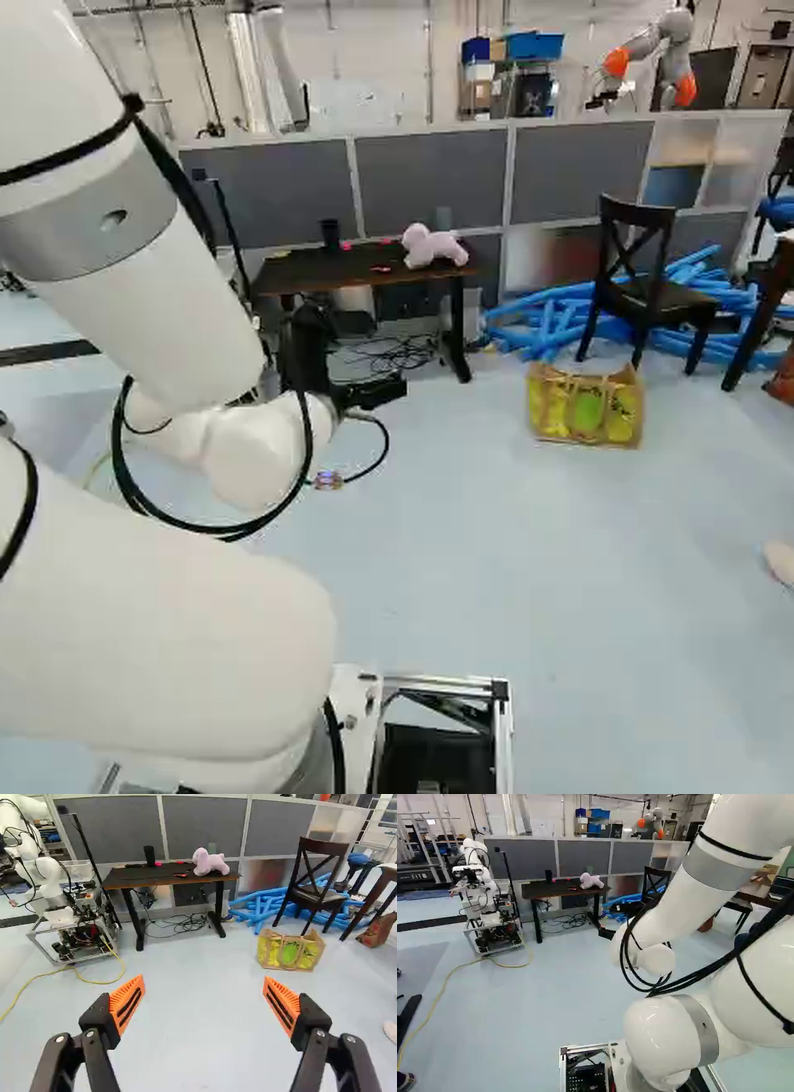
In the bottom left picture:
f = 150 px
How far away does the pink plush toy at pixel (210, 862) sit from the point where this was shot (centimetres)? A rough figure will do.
119 cm
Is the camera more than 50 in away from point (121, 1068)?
No
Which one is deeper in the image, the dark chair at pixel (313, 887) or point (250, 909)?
Point (250, 909)
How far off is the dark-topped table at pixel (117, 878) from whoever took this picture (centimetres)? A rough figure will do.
115 cm
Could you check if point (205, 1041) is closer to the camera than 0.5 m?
No
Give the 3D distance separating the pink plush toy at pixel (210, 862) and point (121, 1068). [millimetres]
1483 mm
